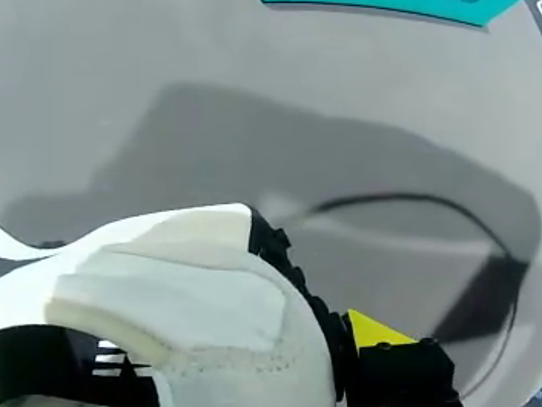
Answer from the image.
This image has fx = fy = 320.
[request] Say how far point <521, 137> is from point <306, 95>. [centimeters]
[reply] That's roughly 34.6 centimeters.
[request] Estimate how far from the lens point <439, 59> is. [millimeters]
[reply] The depth is 351 millimeters.
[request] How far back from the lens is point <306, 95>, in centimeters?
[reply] It's roughly 30.0 centimeters from the lens.
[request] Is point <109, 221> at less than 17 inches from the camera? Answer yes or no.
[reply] Yes.
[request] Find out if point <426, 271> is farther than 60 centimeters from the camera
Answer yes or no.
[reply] No.
